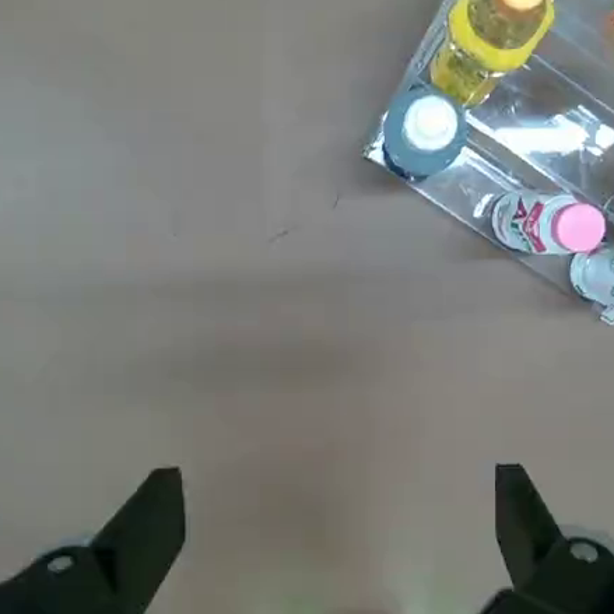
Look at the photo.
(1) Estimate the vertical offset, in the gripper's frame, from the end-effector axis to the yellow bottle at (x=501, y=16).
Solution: 0.192m up
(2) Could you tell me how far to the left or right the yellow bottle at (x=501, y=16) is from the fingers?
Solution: 0.084m to the right
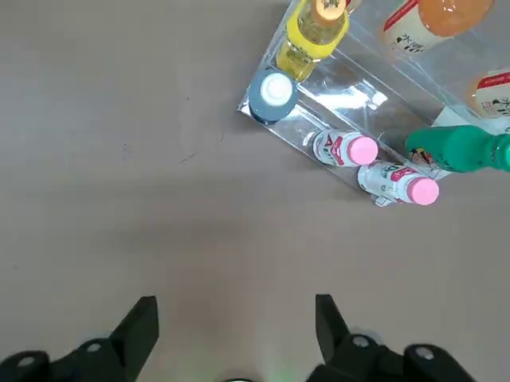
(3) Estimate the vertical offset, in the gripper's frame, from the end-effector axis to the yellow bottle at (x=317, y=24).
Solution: 0.203m up
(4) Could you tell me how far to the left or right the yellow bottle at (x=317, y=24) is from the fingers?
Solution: 0.069m to the right
